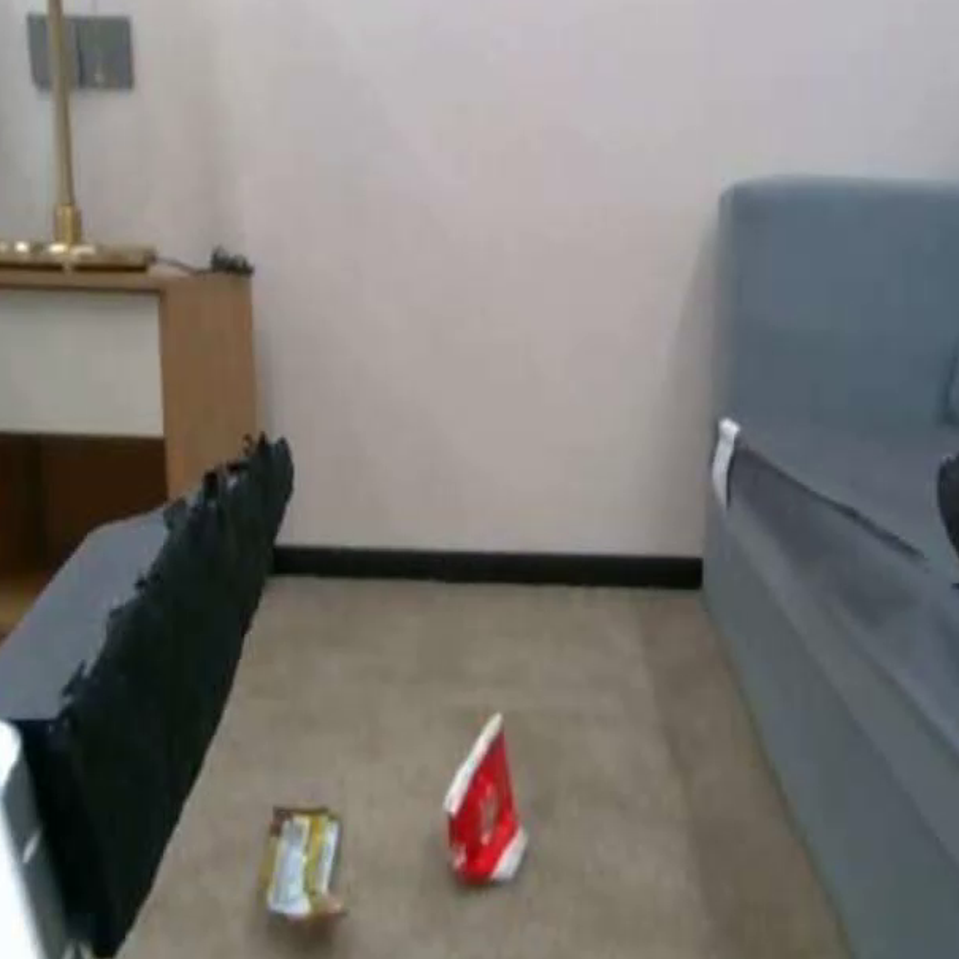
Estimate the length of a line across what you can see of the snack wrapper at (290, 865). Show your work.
Physical size ≈ 7.0 cm
Endpoints: (265, 865), (336, 865)
Size in pixels = 336 - 265 = 71 px
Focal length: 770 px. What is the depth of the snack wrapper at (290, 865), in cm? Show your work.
Distance from the camera = focal length · physical size / size in pixels = 770 · 7.0 / 71 = 75.9 cm
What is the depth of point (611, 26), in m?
1.356
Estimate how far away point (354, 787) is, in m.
0.929
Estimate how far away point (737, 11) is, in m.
1.350
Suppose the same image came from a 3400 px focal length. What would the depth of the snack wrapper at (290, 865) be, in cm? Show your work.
Distance from the camera = focal length · physical size / size in pixels = 3400 · 7.0 / 71 = 335.2 cm
